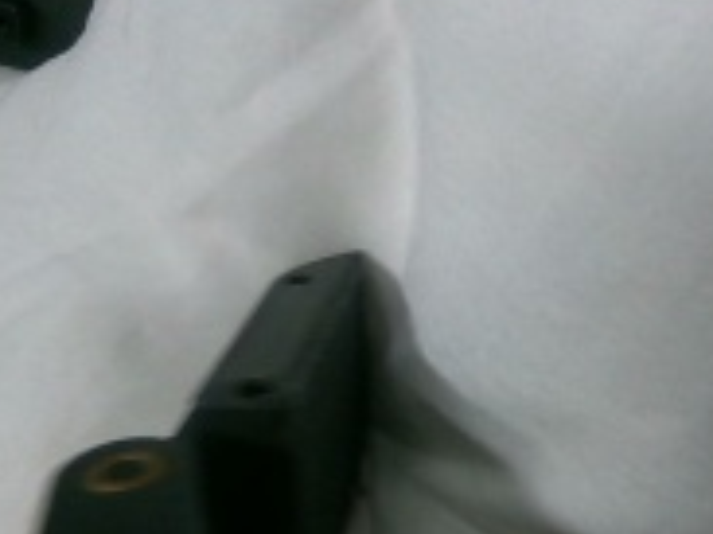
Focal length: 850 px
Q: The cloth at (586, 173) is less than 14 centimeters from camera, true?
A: Yes
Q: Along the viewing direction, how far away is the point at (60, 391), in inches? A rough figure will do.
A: Roughly 5 inches from the viewpoint.
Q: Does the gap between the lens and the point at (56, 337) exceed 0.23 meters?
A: No
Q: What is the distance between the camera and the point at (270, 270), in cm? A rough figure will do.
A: Roughly 13 centimeters.
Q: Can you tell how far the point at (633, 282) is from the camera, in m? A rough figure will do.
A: Approximately 0.08 meters.
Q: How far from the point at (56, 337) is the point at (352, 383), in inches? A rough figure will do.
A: The distance is about 3 inches.
